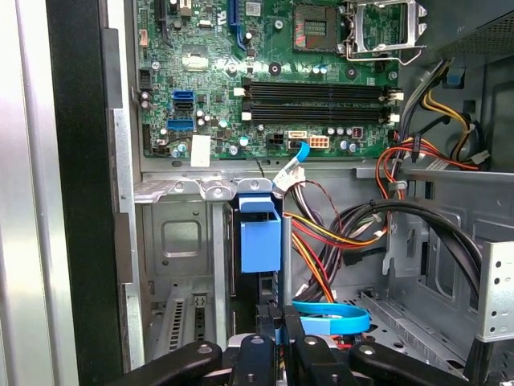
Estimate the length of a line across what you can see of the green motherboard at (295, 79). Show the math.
Real span ≈ 24.3 cm
Endpoints: (138, 79), (396, 79)
Span in the image = 396 - 138 = 258 px
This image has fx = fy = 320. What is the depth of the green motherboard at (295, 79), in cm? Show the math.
Distance from the camera = focal length · real span / span in the image = 320 · 24.3 / 258 = 30.1 cm
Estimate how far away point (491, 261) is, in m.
0.18
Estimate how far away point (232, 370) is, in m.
0.09
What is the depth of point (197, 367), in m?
0.10
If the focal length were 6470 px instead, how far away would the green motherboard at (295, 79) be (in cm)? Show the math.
Distance from the camera = focal length · real span / span in the image = 6470 · 24.3 / 258 = 609.4 cm
